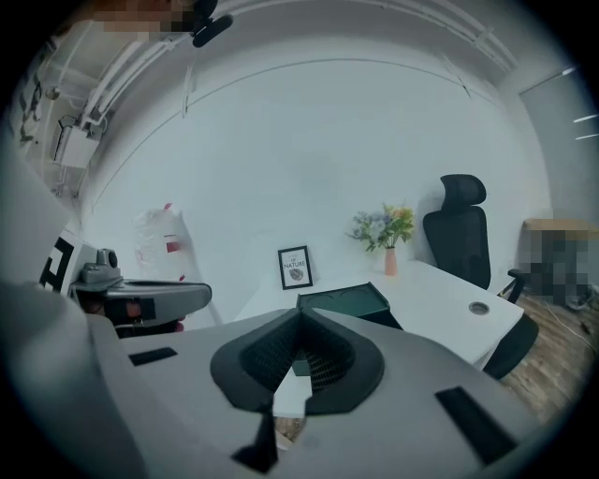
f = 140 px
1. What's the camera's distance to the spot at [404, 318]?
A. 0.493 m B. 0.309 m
B
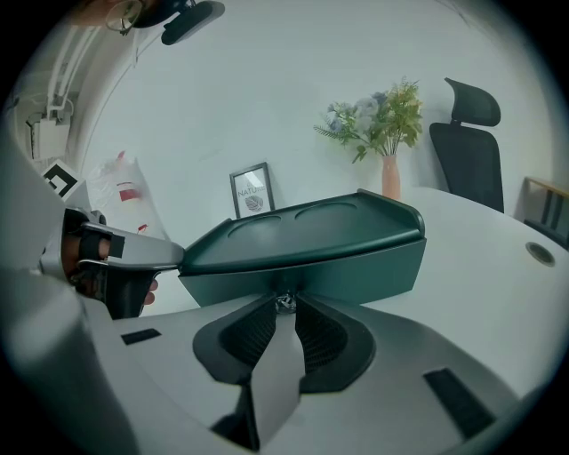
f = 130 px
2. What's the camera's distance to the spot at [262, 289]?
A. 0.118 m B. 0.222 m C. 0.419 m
A
